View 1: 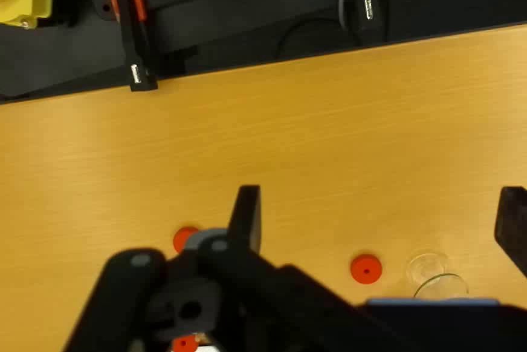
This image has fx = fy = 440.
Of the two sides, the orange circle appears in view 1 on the right.
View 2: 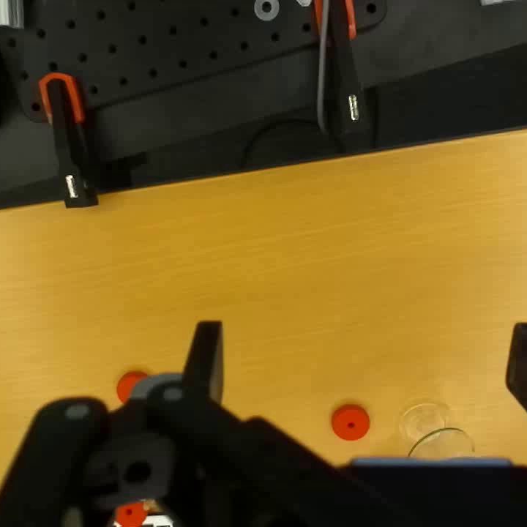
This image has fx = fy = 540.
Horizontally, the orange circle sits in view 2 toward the right.
